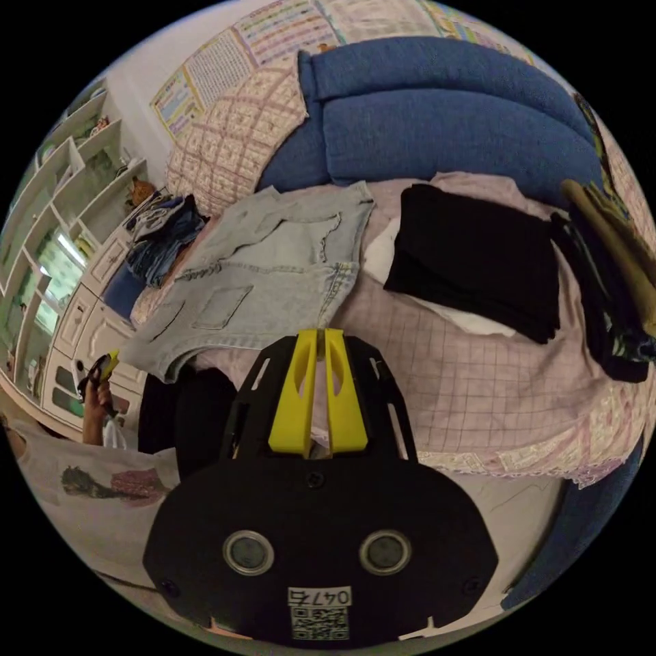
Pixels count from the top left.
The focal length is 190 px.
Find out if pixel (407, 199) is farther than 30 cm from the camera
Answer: Yes
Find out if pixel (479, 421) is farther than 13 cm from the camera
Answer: Yes
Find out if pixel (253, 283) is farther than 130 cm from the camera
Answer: No
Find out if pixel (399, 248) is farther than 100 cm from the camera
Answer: No
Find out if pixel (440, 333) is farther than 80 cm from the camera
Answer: No
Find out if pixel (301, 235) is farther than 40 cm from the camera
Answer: Yes
